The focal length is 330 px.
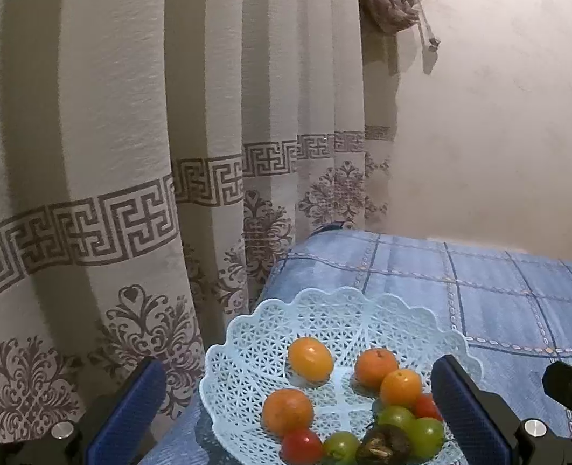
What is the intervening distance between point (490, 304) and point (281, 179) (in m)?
0.34

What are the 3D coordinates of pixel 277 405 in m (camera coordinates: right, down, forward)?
(-0.007, 0.124, 0.215)

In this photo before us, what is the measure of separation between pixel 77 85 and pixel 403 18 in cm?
95.7

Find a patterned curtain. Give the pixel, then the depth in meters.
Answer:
(84, 184), 0.190 meters

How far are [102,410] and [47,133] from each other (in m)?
0.19

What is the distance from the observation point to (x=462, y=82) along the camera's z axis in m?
0.95

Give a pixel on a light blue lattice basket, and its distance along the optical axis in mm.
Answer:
(246, 340), 280 mm

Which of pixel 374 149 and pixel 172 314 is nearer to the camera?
pixel 172 314

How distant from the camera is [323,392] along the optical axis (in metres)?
0.26

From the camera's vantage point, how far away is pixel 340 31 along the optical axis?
25.30 inches

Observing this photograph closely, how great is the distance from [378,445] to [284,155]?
396 mm

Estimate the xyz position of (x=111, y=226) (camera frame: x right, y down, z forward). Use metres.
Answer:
(-0.119, -0.006, 0.205)

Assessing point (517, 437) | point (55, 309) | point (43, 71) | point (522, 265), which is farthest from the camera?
point (522, 265)

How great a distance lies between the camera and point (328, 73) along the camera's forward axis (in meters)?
0.63

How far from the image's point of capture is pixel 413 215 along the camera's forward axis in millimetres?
1169

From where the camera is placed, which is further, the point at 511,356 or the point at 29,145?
the point at 511,356

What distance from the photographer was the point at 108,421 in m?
0.07

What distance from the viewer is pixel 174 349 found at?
256 mm

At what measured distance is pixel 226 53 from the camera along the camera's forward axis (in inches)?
11.46
